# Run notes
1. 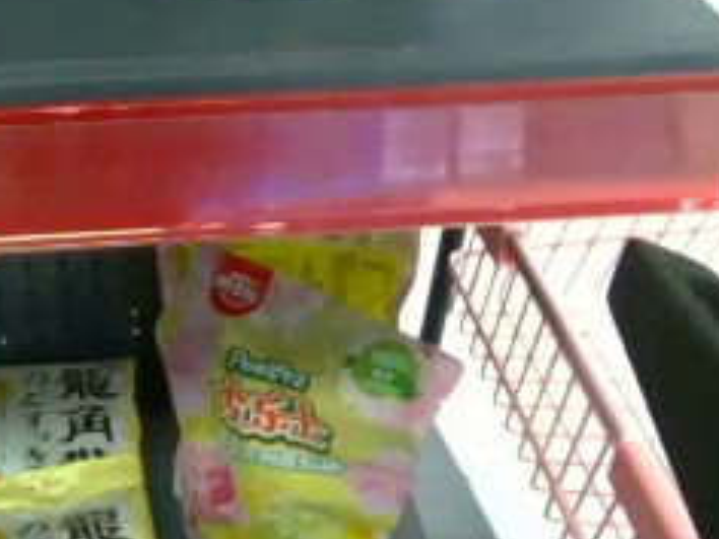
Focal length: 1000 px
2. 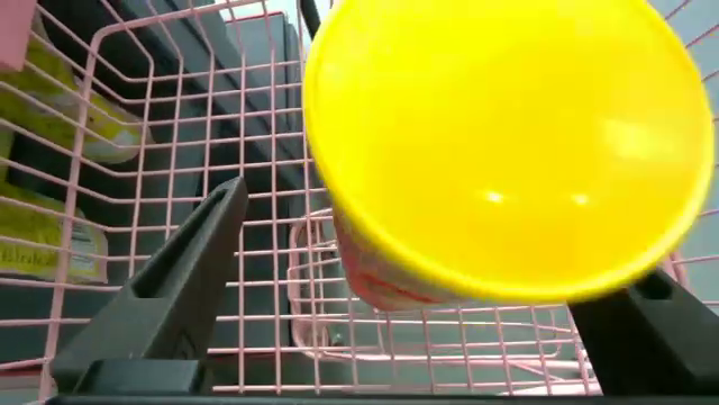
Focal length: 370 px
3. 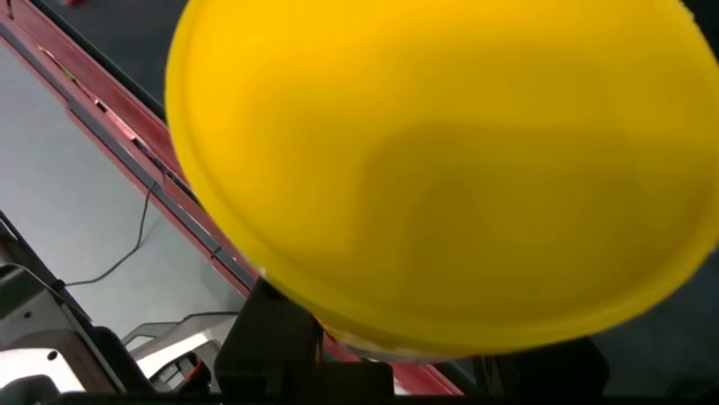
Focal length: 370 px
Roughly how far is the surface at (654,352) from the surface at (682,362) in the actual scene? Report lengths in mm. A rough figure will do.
18 millimetres
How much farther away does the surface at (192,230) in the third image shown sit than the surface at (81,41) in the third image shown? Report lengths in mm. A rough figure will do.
786 millimetres
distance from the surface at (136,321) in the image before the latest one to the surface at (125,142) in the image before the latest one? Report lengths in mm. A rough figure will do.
382 millimetres
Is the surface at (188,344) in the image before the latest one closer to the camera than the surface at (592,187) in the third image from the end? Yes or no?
Yes
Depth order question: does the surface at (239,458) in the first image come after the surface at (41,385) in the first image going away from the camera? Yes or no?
No
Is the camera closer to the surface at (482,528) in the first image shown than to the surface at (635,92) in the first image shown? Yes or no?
No
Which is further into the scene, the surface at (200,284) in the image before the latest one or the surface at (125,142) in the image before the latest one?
The surface at (125,142) in the image before the latest one
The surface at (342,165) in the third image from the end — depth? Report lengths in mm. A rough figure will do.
287 millimetres
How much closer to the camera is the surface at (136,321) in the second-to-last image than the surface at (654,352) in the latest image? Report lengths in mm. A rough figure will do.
190 millimetres
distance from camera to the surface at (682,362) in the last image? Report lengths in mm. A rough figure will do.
257 millimetres
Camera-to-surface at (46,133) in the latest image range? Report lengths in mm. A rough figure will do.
1277 millimetres
